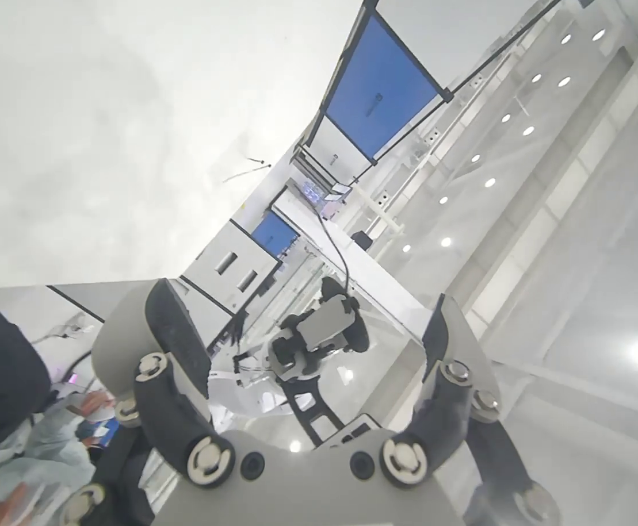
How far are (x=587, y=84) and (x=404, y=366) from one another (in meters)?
5.091

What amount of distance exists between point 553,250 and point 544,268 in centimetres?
27.1

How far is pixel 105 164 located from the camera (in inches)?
7.79

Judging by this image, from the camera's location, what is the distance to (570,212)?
374.4 cm

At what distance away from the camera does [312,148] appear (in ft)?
13.178

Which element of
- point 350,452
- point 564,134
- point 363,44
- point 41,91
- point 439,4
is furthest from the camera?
point 564,134

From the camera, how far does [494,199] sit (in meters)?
4.420

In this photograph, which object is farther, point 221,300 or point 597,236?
point 597,236

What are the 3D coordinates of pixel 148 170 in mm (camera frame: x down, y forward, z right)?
(-90, 252, -167)

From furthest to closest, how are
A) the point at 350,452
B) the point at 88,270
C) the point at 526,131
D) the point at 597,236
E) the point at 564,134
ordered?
the point at 526,131
the point at 564,134
the point at 597,236
the point at 88,270
the point at 350,452

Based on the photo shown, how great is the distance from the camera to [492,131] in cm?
542.8

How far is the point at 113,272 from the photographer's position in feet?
1.060

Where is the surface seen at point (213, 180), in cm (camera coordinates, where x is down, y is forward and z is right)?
(-13.2, 42.0, -17.1)

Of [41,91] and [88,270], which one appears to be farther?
[88,270]

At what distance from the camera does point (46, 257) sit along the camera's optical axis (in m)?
0.202

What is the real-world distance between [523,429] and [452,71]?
3.812 meters

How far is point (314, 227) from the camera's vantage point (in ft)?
14.931

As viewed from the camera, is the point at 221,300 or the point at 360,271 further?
the point at 360,271

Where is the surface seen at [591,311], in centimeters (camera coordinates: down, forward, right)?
(55.0, 296.2, 306.7)

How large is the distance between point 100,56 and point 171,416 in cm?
19.2

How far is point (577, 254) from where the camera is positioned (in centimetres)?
338.4

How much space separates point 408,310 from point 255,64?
4.498 metres

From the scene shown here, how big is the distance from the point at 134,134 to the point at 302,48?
28.1 centimetres
